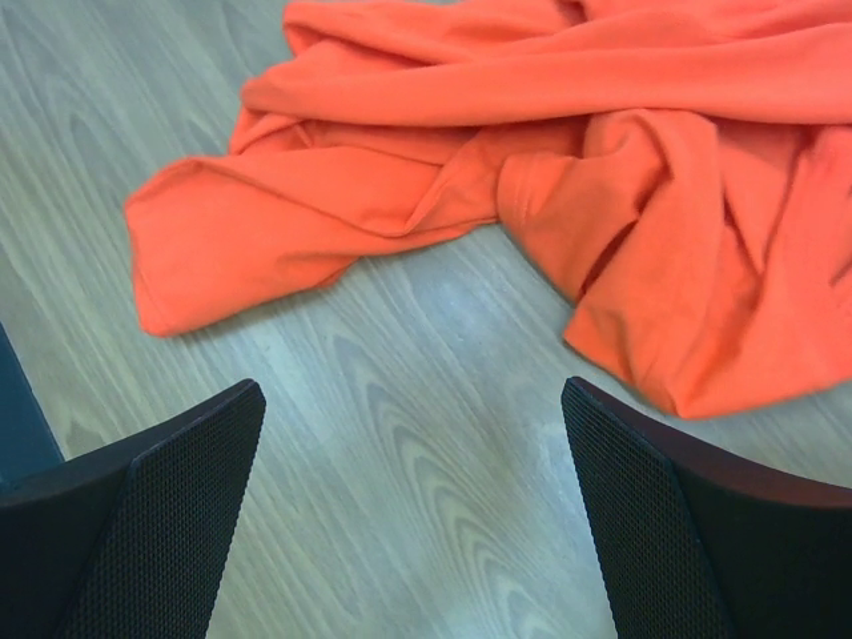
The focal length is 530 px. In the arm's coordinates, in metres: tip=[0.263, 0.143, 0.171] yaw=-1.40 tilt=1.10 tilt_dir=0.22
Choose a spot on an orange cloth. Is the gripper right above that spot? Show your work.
Orange cloth: at (658, 145)
Spot straight below the gripper: (444, 416)
Offset right in the picture: about 0.113 m
Offset up in the picture: about 0.129 m
Picture right, in the arm's axes = (cos(yaw), sin(yaw)) = (cos(-1.40), sin(-1.40)) = (0.170, -0.985)
Picture up, in the arm's axes = (-sin(yaw), cos(yaw)) = (0.985, 0.170)
Move = offset right * picture right + offset up * picture up = 0.113 * (0.170, -0.985) + 0.129 * (0.985, 0.170) = (0.146, -0.089) m
Target = tip + move = (0.263, 0.143) + (0.146, -0.089) = (0.409, 0.054) m
Distance to move = sqrt(0.146^2 + (-0.089)^2) = 0.171 m
Lined up (within 0.02 m)? 0.171 >= 0.02, so no
